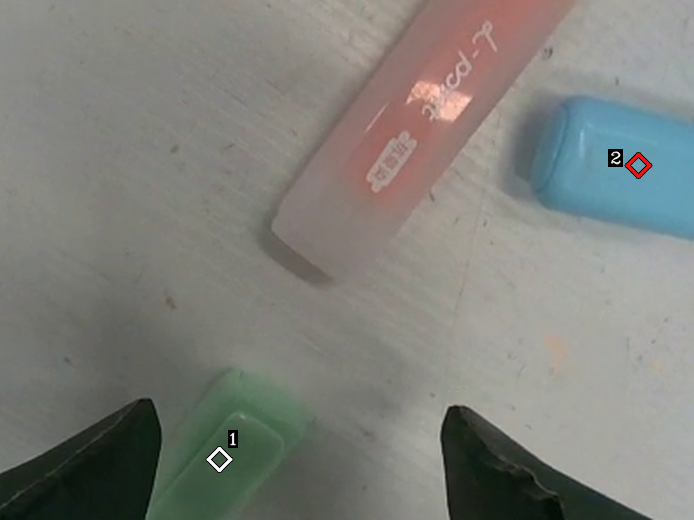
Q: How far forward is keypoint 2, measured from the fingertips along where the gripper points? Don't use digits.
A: Three centimetres.
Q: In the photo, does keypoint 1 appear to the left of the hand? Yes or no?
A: Yes.
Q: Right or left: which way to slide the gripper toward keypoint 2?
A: Right.
